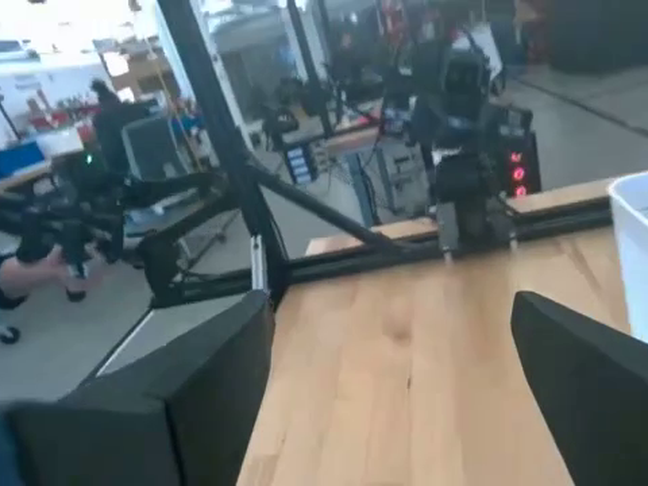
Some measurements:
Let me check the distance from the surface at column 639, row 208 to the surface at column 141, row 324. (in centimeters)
294.3 cm.
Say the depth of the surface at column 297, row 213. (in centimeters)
78.5 cm.
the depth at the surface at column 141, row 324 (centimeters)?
285.7 cm.
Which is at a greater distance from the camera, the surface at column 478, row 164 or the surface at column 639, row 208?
The surface at column 478, row 164.
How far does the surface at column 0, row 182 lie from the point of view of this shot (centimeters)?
343.9 cm.
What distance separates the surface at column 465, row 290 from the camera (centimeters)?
62.4 cm.
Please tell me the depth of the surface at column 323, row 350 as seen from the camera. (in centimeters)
60.5 cm.
